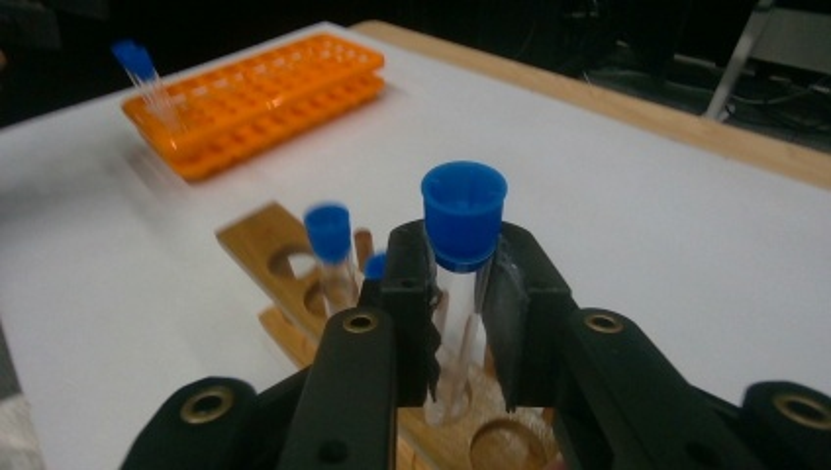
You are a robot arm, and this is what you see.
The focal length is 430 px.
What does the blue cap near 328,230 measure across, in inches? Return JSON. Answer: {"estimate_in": 0.6}
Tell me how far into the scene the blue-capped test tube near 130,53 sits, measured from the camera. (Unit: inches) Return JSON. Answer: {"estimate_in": 12.3}
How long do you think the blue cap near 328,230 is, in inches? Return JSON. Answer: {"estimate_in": 0.8}
